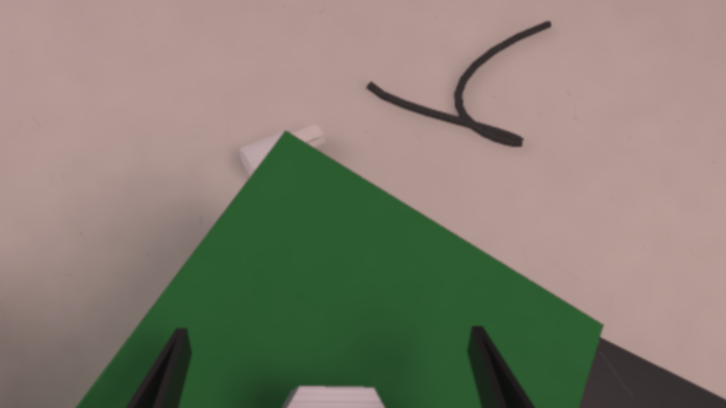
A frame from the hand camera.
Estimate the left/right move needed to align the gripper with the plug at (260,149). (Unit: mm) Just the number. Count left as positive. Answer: 35
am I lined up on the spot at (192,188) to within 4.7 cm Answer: No.
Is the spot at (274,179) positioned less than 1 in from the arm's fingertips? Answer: No.
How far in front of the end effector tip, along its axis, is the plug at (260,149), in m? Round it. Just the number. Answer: 0.14
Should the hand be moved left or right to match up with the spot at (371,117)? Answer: right
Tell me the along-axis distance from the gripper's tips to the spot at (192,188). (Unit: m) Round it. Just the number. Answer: 0.13
